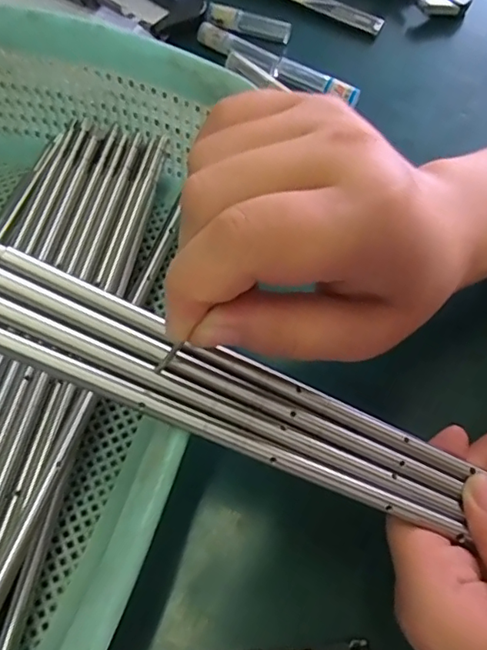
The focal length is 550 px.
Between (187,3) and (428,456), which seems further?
(187,3)

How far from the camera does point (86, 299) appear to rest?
187 mm

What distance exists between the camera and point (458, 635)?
178 millimetres

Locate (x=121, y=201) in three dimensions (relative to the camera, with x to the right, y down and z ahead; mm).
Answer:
(-60, -61, 280)

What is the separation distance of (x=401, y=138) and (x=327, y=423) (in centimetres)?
23.3

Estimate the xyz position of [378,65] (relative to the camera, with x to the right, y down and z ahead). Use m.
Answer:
(0.095, -0.181, 0.377)

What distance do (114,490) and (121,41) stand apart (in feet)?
0.69

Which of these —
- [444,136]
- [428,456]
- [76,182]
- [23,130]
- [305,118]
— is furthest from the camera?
[444,136]

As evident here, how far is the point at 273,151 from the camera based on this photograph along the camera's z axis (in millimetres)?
148

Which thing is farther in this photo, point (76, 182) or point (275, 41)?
point (275, 41)

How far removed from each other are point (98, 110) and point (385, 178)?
20.9cm

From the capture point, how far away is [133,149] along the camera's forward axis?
11.39 inches

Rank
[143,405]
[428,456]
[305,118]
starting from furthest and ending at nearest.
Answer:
1. [428,456]
2. [143,405]
3. [305,118]

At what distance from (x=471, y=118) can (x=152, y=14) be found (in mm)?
231

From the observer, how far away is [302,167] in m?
0.14

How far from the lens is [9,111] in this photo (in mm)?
313

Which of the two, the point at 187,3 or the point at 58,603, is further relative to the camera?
the point at 187,3

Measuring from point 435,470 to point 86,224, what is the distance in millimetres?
197

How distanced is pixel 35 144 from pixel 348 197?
0.809 feet

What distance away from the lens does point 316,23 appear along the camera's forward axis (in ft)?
1.26

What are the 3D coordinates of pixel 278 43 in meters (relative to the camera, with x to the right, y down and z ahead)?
(0.025, -0.194, 0.378)

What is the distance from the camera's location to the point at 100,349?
183 mm

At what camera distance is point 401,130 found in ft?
1.17
